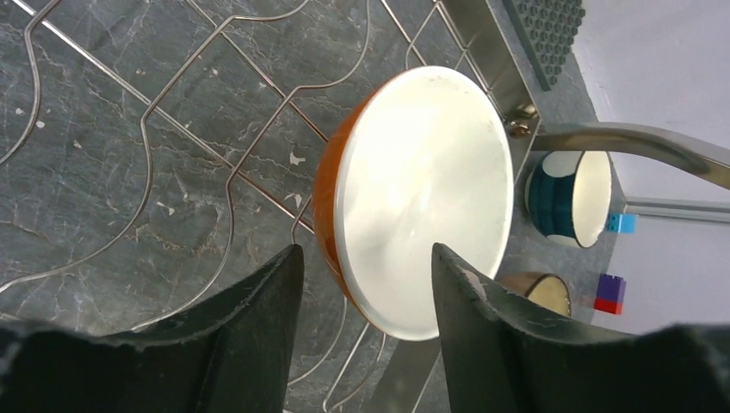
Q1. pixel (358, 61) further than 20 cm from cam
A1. yes

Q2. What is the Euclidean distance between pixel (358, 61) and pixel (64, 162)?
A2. 17.4 cm

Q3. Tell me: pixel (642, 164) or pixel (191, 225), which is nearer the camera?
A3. pixel (191, 225)

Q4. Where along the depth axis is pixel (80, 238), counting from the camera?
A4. 16.2 cm

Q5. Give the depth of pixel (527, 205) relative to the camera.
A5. 41.0 cm

